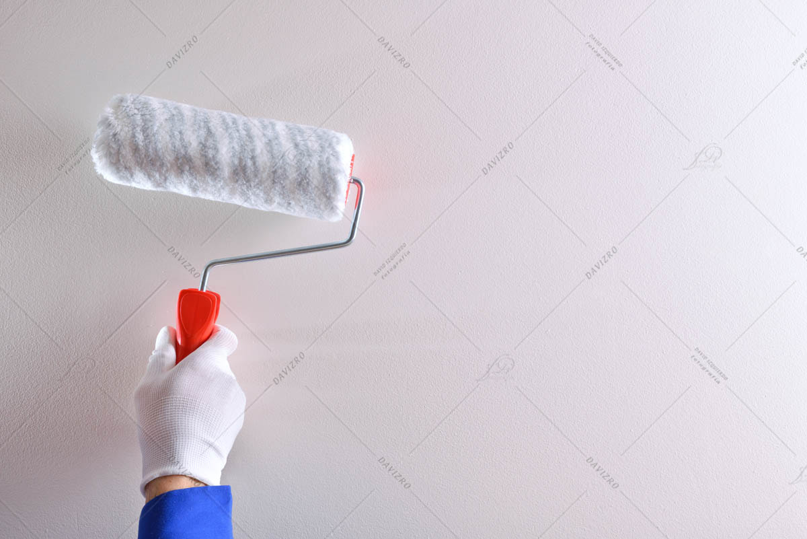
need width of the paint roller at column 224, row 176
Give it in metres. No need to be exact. To fit around the paint roller at column 224, row 176, the fingers should spread 0.23 m.
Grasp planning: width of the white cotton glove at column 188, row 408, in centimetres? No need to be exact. Edge to edge, the white cotton glove at column 188, row 408 spans 10 cm.
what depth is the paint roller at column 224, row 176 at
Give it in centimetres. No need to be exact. The depth of the paint roller at column 224, row 176 is 64 cm.
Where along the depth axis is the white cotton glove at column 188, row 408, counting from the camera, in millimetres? In camera coordinates, the white cotton glove at column 188, row 408 has a depth of 706 mm.
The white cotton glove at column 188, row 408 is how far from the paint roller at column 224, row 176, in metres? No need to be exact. The paint roller at column 224, row 176 and the white cotton glove at column 188, row 408 are 0.23 m apart.
